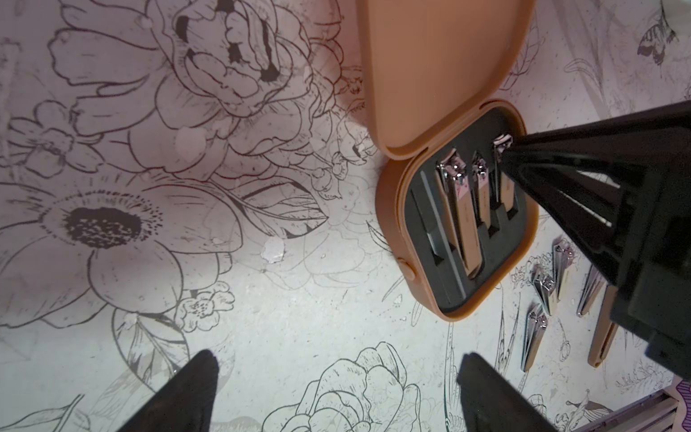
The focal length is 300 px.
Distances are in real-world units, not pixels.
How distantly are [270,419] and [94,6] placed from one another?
0.612 ft

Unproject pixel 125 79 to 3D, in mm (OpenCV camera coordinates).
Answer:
(-81, -47, 108)

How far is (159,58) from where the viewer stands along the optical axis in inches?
4.37

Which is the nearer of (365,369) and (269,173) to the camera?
(269,173)

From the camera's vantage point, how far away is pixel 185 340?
0.136m

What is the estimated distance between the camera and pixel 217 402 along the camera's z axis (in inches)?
5.84

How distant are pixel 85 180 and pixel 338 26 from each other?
0.398ft

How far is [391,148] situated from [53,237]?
138 millimetres

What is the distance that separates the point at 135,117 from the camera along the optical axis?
0.365 ft

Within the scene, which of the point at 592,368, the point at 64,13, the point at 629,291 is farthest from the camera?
the point at 592,368

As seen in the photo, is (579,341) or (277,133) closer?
(277,133)

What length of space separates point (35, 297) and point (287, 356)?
106 mm

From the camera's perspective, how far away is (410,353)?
20.6cm

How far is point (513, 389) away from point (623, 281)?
0.275ft

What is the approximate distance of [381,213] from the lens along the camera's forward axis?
16.6 cm

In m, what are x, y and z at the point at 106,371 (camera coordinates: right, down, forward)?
(-0.097, 0.059, 0.124)

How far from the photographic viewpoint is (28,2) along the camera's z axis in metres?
0.092

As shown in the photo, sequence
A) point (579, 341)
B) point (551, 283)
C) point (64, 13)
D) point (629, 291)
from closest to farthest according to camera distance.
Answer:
point (64, 13) < point (629, 291) < point (551, 283) < point (579, 341)

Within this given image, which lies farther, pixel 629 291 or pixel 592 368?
pixel 592 368

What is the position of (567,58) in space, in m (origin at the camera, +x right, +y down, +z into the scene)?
(0.169, -0.113, 0.227)

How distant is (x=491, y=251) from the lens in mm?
203

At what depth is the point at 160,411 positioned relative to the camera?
0.233ft

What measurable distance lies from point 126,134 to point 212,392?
0.299 ft
